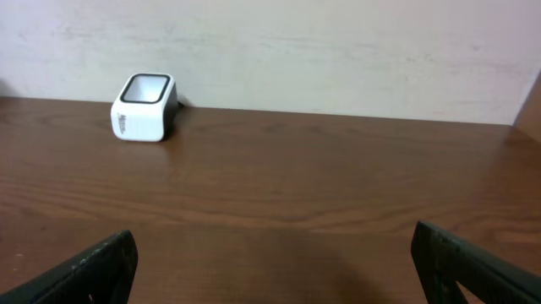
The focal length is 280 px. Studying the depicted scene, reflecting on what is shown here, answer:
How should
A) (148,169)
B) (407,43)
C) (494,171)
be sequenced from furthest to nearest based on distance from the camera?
(407,43) → (494,171) → (148,169)

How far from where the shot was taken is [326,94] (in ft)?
1.887

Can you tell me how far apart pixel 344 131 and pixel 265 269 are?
34.7 cm

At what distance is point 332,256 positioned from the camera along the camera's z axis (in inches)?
11.51

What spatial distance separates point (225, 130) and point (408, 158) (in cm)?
33.1

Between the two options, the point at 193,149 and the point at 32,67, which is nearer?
the point at 193,149

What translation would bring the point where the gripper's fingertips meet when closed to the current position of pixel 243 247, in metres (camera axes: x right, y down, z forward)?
(-0.027, 0.070, 0.200)

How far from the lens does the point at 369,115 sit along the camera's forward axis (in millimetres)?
599

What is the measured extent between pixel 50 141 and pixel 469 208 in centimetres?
64.8

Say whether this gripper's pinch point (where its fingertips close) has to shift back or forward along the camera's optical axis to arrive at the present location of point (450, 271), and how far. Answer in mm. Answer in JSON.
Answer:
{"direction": "back", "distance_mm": 19}

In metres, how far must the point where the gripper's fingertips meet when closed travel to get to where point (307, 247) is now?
0.222

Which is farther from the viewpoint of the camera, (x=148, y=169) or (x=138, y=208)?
(x=148, y=169)

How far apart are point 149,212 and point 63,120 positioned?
1.104 feet

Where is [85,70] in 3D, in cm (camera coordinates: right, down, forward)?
(-37.4, -16.5, 55.8)

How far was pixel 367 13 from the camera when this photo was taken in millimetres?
493

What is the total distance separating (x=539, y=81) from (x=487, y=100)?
9.2cm

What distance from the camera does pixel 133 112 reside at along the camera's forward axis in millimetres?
434

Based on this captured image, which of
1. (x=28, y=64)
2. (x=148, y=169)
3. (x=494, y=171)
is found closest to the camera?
(x=148, y=169)

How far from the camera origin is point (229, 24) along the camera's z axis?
0.506m

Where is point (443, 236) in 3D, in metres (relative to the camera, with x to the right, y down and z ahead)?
(0.051, 0.025, 0.079)

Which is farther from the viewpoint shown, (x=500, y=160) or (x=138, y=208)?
(x=500, y=160)

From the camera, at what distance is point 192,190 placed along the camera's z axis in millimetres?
370

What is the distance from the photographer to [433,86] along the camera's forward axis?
560 millimetres

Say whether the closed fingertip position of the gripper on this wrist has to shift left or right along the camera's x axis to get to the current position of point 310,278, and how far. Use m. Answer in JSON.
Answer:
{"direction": "right", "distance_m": 0.042}

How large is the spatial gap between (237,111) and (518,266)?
0.494 m

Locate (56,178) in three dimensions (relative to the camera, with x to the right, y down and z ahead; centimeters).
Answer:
(-29.1, 3.8, 37.4)

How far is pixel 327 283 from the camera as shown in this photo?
265mm
